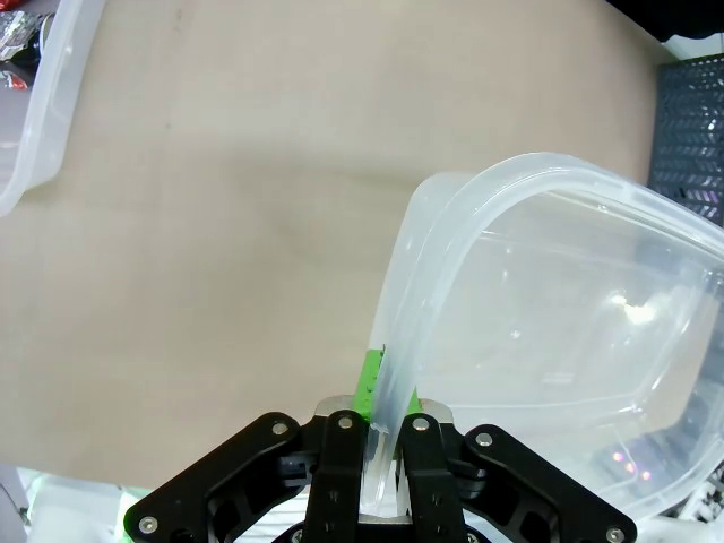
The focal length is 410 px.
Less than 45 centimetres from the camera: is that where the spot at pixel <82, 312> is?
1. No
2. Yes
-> 2
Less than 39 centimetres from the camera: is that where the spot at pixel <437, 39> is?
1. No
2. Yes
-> 2
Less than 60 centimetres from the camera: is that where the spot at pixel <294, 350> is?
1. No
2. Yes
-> 2
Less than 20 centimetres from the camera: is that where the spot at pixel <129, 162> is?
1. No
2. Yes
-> 1
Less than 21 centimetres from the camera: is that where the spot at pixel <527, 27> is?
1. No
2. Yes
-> 1
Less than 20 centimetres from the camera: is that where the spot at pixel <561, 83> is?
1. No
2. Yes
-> 1
